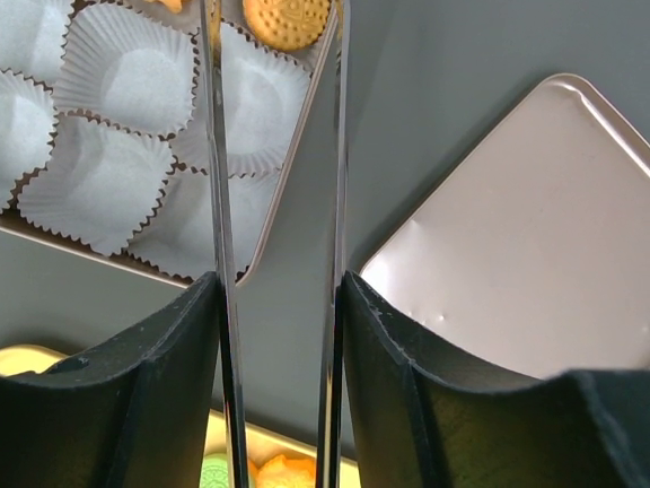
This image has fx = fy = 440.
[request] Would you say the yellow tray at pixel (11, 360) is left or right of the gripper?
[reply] left
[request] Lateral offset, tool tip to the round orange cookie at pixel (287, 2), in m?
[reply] right 0.002
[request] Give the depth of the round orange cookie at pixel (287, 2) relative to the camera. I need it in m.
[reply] 0.231
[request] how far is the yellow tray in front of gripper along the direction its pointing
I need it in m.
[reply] 0.019
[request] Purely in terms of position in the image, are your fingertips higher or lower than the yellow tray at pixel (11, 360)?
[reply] higher
